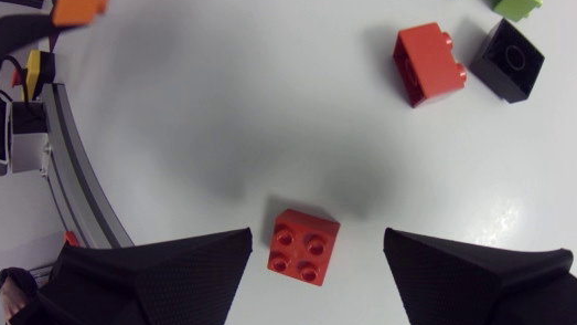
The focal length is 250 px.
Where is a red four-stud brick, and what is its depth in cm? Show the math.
Pixel: (303, 247)
Endpoints: (270, 237), (331, 255)
Size in pixels = sqrt((331 - 270)^2 + (255 - 237)^2) = 64 px
True size: about 3.3 cm
Depth = focal length * true size / size in pixels = 250 * 3.3 / 64 = 12.9 cm
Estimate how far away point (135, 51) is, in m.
0.15
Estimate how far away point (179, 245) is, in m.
0.06
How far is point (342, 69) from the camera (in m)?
0.13
